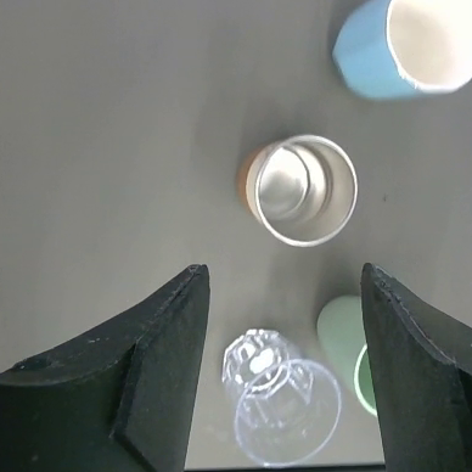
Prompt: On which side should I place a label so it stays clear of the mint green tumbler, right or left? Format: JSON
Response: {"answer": "left"}

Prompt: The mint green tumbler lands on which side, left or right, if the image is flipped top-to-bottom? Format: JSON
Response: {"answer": "right"}

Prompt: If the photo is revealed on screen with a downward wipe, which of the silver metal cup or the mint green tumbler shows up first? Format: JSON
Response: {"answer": "the silver metal cup"}

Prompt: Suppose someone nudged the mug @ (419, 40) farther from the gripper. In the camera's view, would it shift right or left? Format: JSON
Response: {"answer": "right"}

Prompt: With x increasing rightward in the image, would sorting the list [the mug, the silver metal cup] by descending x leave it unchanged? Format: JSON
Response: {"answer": "yes"}

